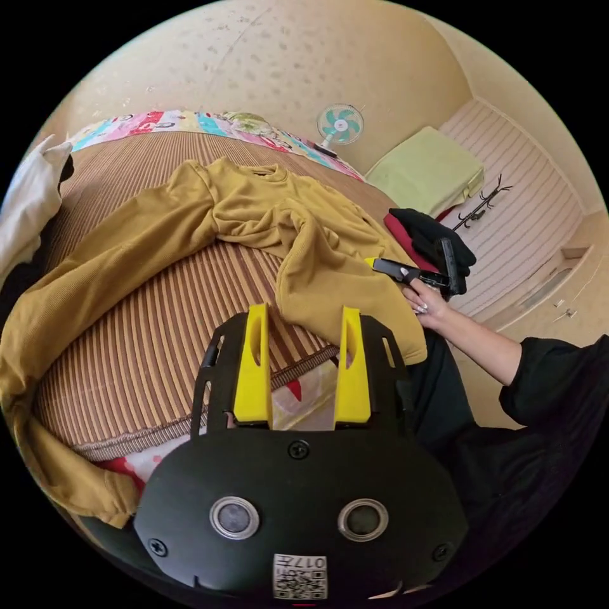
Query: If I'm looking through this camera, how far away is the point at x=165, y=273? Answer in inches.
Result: 6.8in
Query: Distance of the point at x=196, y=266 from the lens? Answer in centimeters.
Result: 19.7cm
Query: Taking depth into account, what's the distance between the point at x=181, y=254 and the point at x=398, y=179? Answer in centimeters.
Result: 298.8cm
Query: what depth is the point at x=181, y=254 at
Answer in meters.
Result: 0.184m
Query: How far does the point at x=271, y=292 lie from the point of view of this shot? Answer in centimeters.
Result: 22.7cm
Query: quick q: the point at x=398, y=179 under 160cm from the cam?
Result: no
